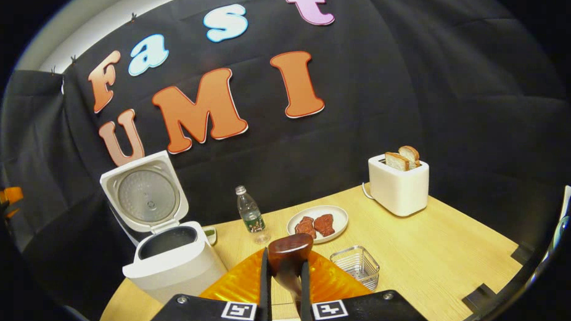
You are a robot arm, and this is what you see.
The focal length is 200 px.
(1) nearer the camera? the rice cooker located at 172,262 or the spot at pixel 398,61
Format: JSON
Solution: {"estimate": "rice cooker located at 172,262"}
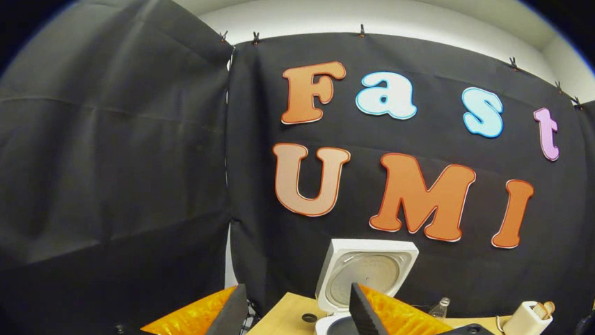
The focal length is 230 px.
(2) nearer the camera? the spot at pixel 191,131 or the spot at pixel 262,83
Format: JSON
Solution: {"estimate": "spot at pixel 191,131"}
